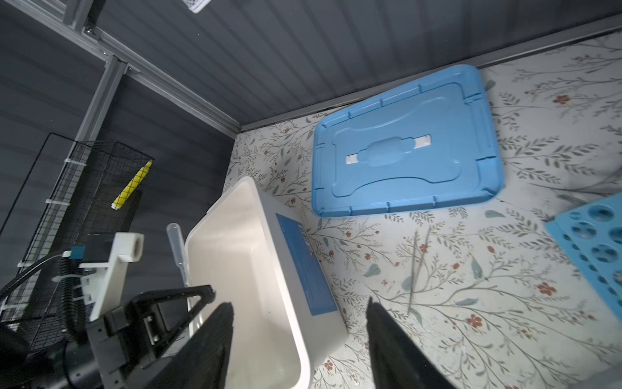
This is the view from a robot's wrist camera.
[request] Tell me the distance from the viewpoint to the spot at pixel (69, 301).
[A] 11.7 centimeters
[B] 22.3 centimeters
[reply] B
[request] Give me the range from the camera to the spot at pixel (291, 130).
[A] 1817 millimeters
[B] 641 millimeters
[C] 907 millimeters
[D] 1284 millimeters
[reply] B
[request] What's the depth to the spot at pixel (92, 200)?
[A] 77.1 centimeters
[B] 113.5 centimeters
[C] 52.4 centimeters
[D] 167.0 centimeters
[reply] C
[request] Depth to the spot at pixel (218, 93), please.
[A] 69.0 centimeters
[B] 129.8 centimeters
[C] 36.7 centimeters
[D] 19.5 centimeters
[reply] A
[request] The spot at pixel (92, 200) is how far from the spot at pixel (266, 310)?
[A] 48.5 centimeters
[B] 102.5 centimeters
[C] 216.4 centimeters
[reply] A
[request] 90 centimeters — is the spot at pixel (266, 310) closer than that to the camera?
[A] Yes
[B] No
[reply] A
